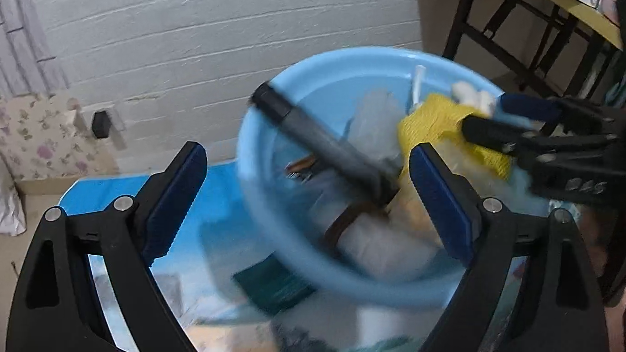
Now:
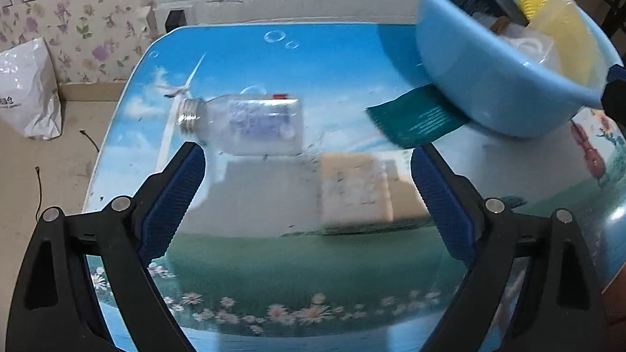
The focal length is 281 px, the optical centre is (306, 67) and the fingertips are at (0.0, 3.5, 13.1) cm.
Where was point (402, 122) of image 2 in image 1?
[266, 288]
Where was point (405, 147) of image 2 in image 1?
[269, 310]
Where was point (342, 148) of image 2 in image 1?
[212, 312]
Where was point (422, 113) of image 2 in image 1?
[285, 278]
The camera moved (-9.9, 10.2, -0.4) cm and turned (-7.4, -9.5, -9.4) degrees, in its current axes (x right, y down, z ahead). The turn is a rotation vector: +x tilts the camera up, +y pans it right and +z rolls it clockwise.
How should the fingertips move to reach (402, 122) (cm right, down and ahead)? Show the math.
In image 1: (266, 288)
Lens distortion: too large to triangulate
Estimated depth ~ 19.4 cm
Right of the camera ~ 7.0 cm
Down from the camera ~ 4.0 cm
Offset = (right, down, depth) - fingertips = (7.0, 4.0, 19.4) - (0.0, 3.5, 13.1) = (7.0, 0.5, 6.3) cm
Between the fingers? no
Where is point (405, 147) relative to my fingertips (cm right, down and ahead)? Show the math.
In image 1: (269, 310)
Lens distortion: too large to triangulate
Estimated depth ~ 18.6 cm
Right of the camera ~ 7.0 cm
Down from the camera ~ 5.7 cm
Offset = (right, down, depth) - fingertips = (7.0, 5.7, 18.6) - (0.0, 3.5, 13.1) = (7.0, 2.2, 5.5) cm
Between the fingers? no
